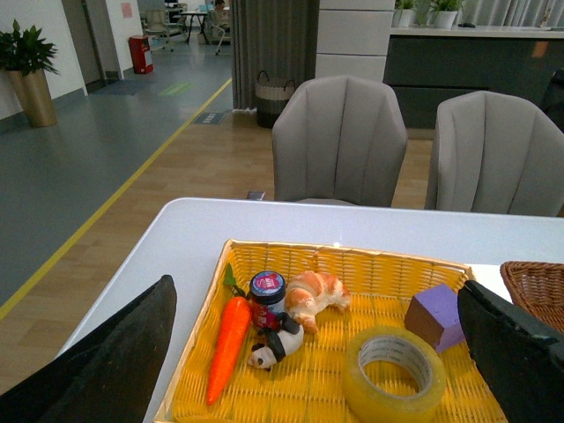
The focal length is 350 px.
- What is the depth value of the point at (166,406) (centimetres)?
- ~34.2 cm.
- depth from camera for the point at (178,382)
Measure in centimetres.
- ~36.6 cm.
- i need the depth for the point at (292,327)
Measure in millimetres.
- ~455 mm.
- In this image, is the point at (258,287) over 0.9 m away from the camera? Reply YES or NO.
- NO.
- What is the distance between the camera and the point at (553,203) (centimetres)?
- ~101.0 cm.
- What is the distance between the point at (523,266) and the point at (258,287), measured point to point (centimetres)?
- ~41.6 cm.
